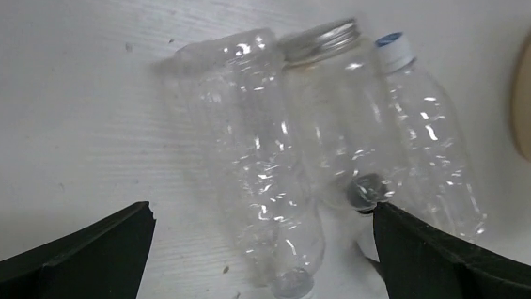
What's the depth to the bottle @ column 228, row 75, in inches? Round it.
About 10 in from the camera.

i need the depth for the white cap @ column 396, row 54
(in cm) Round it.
About 28 cm from the camera.

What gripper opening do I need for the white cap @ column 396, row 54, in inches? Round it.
The white cap @ column 396, row 54: about 1 in.

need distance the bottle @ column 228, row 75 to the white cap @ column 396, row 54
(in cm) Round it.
13 cm

